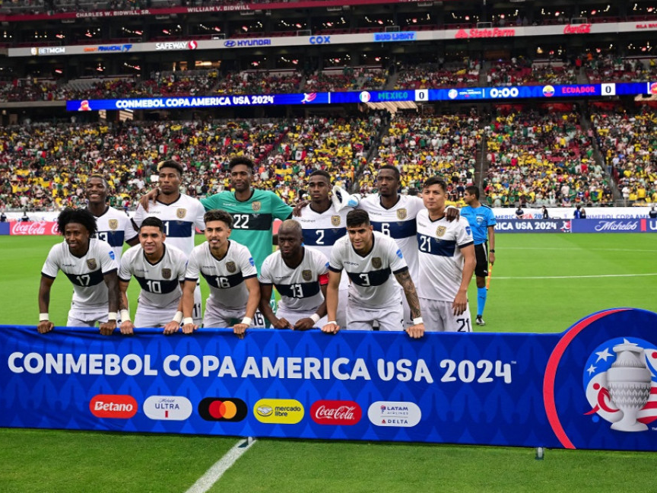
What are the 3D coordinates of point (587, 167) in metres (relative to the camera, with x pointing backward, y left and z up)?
(-44.35, -15.54, 4.74)

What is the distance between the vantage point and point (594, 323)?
5.73m

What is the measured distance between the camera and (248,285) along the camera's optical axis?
6.72m

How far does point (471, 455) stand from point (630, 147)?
45.3 metres

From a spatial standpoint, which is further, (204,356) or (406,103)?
(406,103)

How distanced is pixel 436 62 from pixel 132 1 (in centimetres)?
2545

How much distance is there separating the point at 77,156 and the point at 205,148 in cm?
968

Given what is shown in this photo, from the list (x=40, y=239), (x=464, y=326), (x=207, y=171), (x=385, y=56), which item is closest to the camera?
(x=464, y=326)

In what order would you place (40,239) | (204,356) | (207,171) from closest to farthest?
(204,356), (40,239), (207,171)

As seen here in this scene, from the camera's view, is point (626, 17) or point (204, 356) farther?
point (626, 17)

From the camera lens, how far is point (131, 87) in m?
57.5

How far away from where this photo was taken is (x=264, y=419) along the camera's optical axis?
6.16 metres

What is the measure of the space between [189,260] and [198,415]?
152 cm

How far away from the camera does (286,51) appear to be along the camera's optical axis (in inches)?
2319

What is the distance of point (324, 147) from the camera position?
164ft

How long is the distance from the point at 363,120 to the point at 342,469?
49.4 m

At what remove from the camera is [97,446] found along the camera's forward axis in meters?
5.94

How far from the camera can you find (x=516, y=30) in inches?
2105

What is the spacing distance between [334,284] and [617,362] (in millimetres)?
2428

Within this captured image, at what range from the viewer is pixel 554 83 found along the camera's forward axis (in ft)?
169

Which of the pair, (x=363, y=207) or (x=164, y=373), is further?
(x=363, y=207)

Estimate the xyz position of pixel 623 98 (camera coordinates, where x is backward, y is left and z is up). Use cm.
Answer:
(-5378, -2138, 1077)

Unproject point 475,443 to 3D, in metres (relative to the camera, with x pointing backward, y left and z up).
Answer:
(-5.95, -1.19, -1.61)
